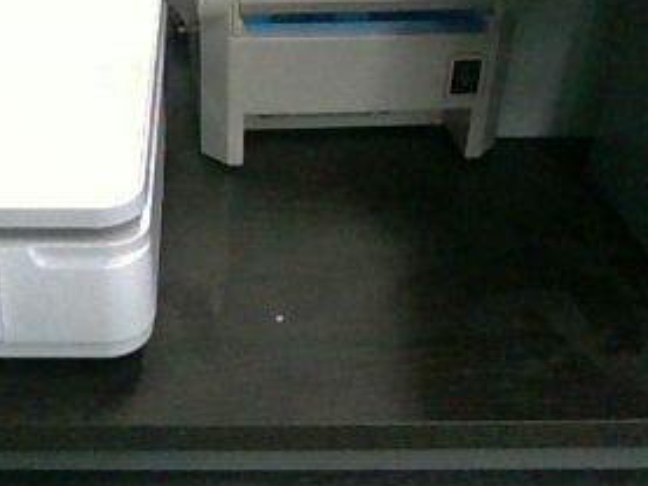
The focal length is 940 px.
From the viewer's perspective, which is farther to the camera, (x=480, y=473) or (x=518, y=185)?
(x=518, y=185)

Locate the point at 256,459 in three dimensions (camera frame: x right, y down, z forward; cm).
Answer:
(-2.9, 8.9, 39.8)

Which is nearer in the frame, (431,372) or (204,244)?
(431,372)

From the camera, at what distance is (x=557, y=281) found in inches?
19.20

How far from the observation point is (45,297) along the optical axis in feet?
1.19

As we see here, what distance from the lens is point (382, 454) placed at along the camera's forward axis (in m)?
0.41

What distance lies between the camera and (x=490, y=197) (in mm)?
549

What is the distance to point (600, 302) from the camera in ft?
1.56

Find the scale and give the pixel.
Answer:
[29, 125]

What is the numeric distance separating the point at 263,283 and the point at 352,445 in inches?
3.88

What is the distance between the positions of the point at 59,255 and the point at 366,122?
26.0cm

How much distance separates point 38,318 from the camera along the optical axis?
1.204ft

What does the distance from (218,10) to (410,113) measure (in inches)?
5.77

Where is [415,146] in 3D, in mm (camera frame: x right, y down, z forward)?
(54, -60, 590)

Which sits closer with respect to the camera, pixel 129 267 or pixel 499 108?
pixel 129 267

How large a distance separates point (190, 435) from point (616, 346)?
196 millimetres

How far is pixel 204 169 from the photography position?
1.816ft

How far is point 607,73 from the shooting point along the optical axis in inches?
21.71
